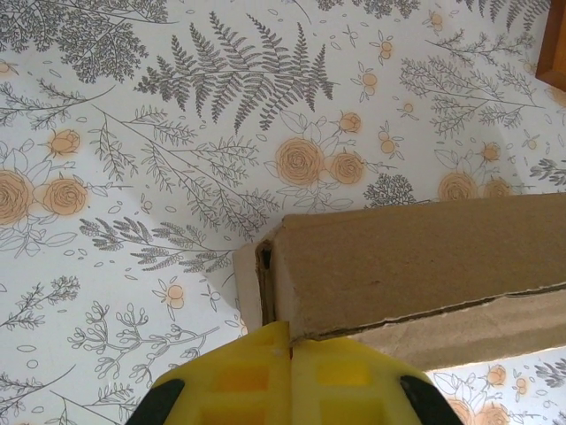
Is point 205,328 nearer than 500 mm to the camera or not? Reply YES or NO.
YES.
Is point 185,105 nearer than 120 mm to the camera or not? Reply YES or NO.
NO.
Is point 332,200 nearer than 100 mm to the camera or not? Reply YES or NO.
NO.
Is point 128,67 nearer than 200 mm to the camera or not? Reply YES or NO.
NO.
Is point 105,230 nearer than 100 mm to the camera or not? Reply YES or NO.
NO.
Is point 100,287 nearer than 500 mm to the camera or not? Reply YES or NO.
YES.
